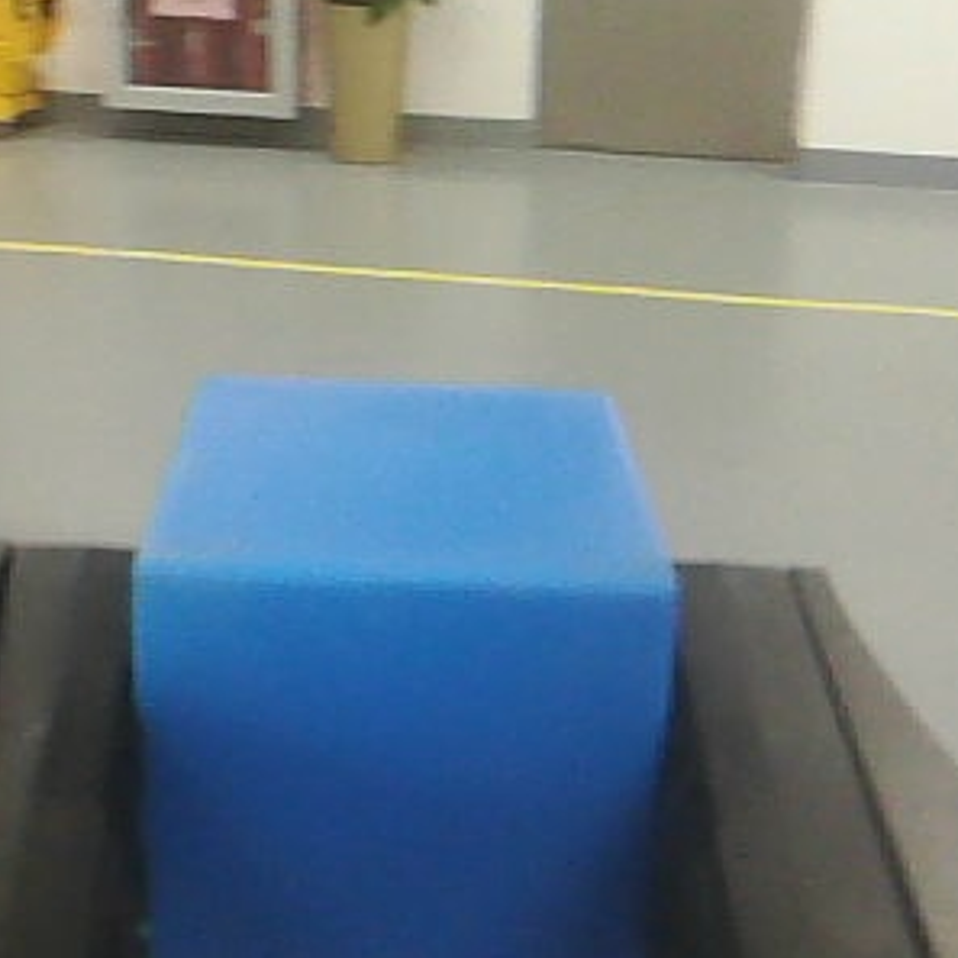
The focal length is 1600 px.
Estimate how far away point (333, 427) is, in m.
0.114
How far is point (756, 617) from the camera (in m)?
0.101
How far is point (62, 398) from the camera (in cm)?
302.4
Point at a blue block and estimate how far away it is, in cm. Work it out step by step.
Pixel: (404, 588)
Edge pixels: (139, 692), (664, 710)
Size in the image = sqrt((664 - 139)^2 + (710 - 692)^2) = 525 px
Actual size ≈ 3.2 cm
Distance = focal length * actual size / size in the image = 1600 * 3.2 / 525 = 9.8 cm
